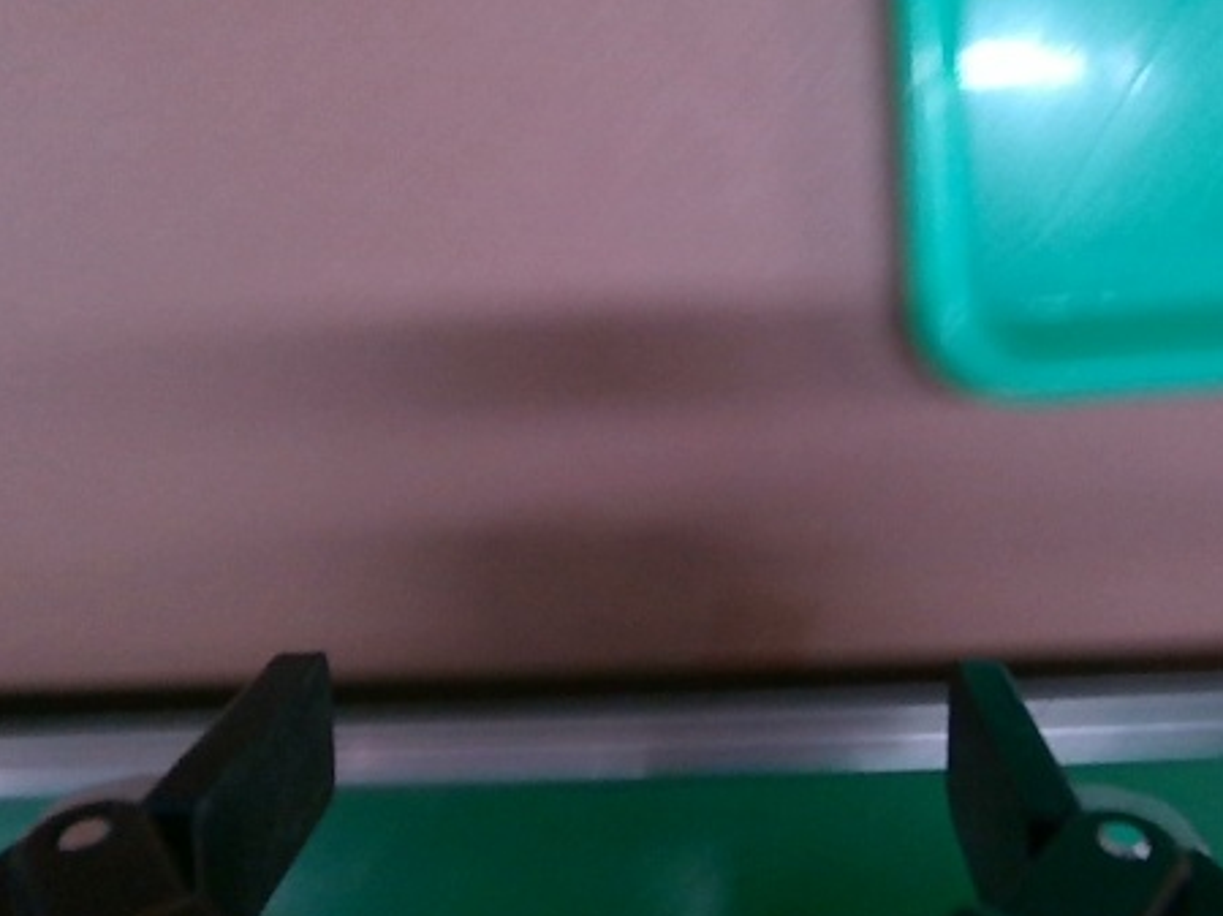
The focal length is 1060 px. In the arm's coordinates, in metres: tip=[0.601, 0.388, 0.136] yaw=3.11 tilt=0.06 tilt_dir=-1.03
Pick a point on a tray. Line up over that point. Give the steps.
Tray: pixel (1121, 194)
Where the gripper would land: (693, 482)
Gap right in the picture ≈ 0.121 m
Gap up in the picture ≈ 0.081 m
Picture right, in the arm's axes = (cos(yaw), sin(yaw)) = (cos(3.11), sin(3.11)) = (-1.000, 0.032)
Picture up, in the arm's axes = (-sin(yaw), cos(yaw)) = (-0.032, -1.000)
Move = gap right × picture right + gap up × picture up = 0.121 × (-1.000, 0.032) + 0.081 × (-0.032, -1.000) = (-0.124, -0.077) m
New position = tip + move = (0.601, 0.388) + (-0.124, -0.077) = (0.477, 0.311) m
Length of the move = √((-0.124)² + (-0.077)²) = 0.146 m
Already lined up (within 0.02 m)? 0.146 ≥ 0.02, so no
